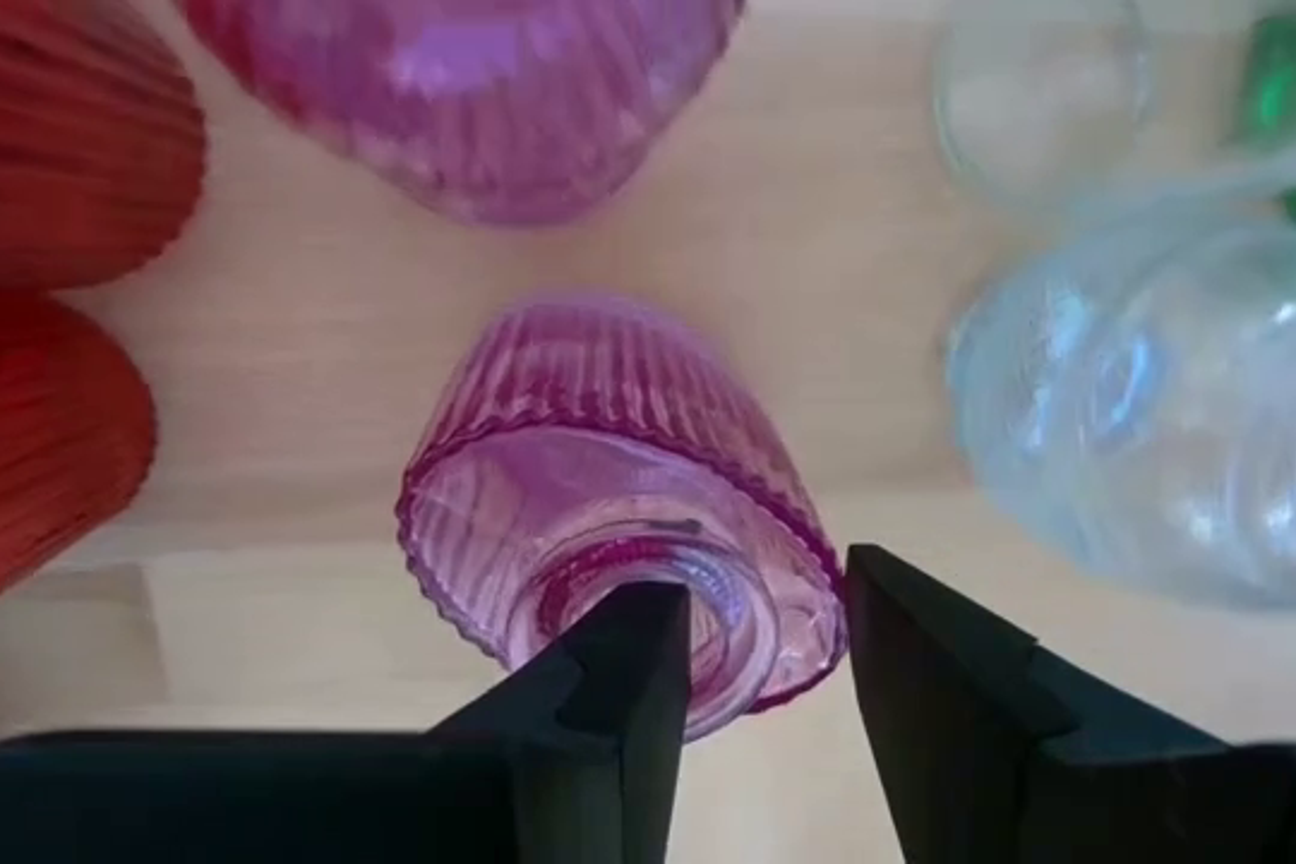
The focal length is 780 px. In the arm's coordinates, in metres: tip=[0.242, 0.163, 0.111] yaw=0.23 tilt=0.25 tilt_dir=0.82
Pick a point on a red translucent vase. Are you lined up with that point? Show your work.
Red translucent vase: at (32, 392)
Where the gripper would land: (670, 454)
Error right in the image ≈ -0.115 m
Error up in the image ≈ 0.023 m
Image right, in the arm's axes = (cos(yaw), sin(yaw)) = (cos(0.23), sin(0.23)) = (0.974, 0.228)
Image up, in the arm's axes = (-sin(yaw), cos(yaw)) = (-0.228, 0.974)
Move = error right × image right + error up × image up = -0.115 × (0.974, 0.228) + 0.023 × (-0.228, 0.974) = (-0.117, -0.004) m
New position = tip + move = (0.242, 0.163) + (-0.117, -0.004) = (0.125, 0.159) m
Length of the move = √((-0.117)² + (-0.004)²) = 0.117 m
Lined up (within 0.02 m)? 0.117 ≥ 0.02, so no
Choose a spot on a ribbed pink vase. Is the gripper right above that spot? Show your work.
Ribbed pink vase: at (603, 478)
Where the gripper would land: (670, 454)
Error right in the image ≈ -0.022 m
Error up in the image ≈ 0.014 m, ignoring height (the point only appears below the landing spot because of the viewpoint)
Image right, in the arm's axes = (cos(yaw), sin(yaw)) = (cos(0.23), sin(0.23)) = (0.974, 0.228)
Image up, in the arm's axes = (-sin(yaw), cos(yaw)) = (-0.228, 0.974)
Move = error right × image right + error up × image up = -0.022 × (0.974, 0.228) + 0.014 × (-0.228, 0.974) = (-0.025, 0.009) m
New position = tip + move = (0.242, 0.163) + (-0.025, 0.009) = (0.217, 0.172) m
Length of the move = √((-0.025)² + 0.009²) = 0.027 m
Lined up (within 0.02 m)? 0.027 ≥ 0.02, so no
